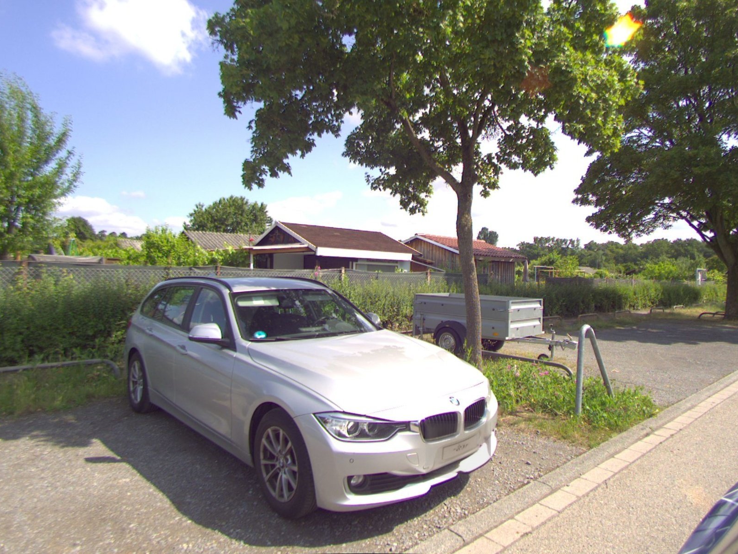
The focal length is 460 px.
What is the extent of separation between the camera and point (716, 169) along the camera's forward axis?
1210 centimetres

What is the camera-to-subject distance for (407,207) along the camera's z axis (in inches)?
372

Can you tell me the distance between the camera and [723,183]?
1250 cm

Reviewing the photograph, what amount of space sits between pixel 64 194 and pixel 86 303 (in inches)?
199

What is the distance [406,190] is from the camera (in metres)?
9.09

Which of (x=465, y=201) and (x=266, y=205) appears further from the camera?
(x=266, y=205)

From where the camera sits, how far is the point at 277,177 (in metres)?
5.26

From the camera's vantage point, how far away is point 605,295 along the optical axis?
65.7 ft

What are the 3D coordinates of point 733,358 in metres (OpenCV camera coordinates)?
(6.61, 1.42, 8.34)

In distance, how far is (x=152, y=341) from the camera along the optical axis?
15.2 feet

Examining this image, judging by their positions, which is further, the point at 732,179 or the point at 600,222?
the point at 600,222

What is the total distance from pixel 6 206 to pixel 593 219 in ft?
66.5

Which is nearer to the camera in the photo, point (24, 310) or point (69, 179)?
point (24, 310)

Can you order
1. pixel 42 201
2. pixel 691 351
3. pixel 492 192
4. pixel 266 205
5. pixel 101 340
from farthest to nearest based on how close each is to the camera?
pixel 266 205, pixel 42 201, pixel 691 351, pixel 492 192, pixel 101 340

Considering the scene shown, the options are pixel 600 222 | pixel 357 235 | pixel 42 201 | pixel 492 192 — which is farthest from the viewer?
pixel 600 222

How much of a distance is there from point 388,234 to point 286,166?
40.9ft

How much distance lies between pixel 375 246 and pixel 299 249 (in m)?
2.87

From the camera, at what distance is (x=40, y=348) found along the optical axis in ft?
22.9

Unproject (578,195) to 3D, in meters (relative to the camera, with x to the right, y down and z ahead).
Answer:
(8.25, -3.11, 18.01)

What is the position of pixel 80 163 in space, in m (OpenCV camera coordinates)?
(-7.36, -2.79, 11.64)

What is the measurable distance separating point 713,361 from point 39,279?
38.0ft

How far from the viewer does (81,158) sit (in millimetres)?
11596

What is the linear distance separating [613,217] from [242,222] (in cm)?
3825
